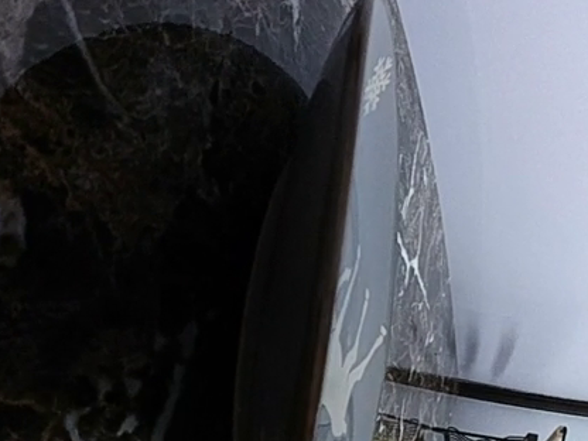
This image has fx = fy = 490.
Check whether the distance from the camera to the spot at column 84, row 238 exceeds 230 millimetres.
no
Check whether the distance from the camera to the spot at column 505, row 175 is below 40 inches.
yes
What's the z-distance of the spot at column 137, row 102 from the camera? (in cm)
10.3 centimetres
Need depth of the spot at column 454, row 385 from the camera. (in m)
0.833 metres
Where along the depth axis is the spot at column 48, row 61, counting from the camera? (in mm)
80 millimetres
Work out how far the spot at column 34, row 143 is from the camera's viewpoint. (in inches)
3.2 inches
